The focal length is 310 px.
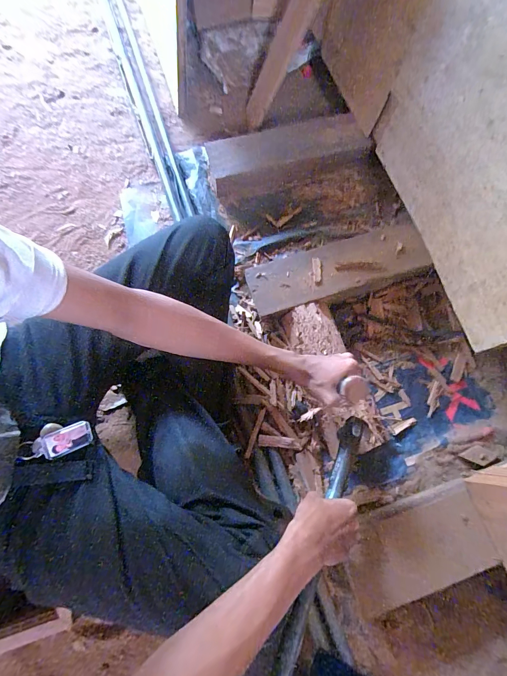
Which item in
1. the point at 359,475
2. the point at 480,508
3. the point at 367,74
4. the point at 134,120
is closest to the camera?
the point at 480,508

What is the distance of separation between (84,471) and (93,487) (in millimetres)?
25

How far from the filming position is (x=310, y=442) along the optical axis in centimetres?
61.0

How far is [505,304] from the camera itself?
1.761 feet

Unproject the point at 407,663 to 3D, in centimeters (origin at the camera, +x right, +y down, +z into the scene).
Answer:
(24.5, 51.9, 49.8)

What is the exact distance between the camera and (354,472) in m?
0.601

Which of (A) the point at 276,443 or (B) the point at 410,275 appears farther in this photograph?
(B) the point at 410,275

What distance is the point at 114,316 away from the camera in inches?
14.45

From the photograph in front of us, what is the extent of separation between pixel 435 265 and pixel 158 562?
703mm

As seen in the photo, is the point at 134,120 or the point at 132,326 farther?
the point at 134,120

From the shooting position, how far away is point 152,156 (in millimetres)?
869

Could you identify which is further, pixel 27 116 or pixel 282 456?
pixel 27 116

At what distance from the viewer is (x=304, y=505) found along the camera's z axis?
0.416m

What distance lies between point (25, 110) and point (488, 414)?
150.7cm

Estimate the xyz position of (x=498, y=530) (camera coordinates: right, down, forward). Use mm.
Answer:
(371, 291, 473)

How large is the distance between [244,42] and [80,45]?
598 mm

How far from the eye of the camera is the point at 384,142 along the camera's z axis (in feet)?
2.299

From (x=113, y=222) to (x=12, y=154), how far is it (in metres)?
0.421

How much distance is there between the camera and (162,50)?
3.421 feet

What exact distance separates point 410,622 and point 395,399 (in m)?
0.373

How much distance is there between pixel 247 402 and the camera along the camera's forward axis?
0.616 meters

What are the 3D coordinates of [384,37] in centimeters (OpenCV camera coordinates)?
(29.2, -66.9, 69.6)

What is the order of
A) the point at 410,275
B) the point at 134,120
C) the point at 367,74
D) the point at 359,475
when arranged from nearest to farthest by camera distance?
the point at 359,475, the point at 410,275, the point at 367,74, the point at 134,120
